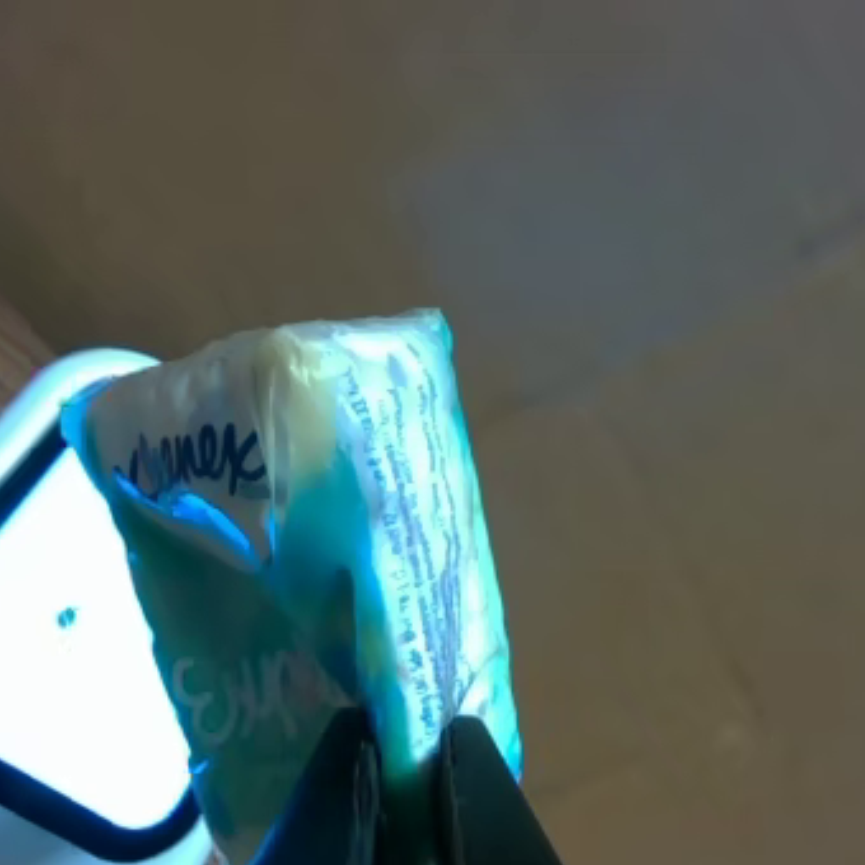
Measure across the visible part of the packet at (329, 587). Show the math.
Real size ~ 5.1 cm
Edges: (239, 335), (405, 797)
Size in the image = sqrt((405 - 239)**2 + (797 - 335)**2) = 491 px
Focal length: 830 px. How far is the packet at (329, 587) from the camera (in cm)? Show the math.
Depth = focal length * real size / size in the image = 830 * 5.1 / 491 = 8.6 cm
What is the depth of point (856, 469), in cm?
23.7
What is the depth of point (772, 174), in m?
0.206
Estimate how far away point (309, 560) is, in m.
0.089
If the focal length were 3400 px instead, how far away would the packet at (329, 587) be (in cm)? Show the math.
Depth = focal length * real size / size in the image = 3400 * 5.1 / 491 = 35.3 cm
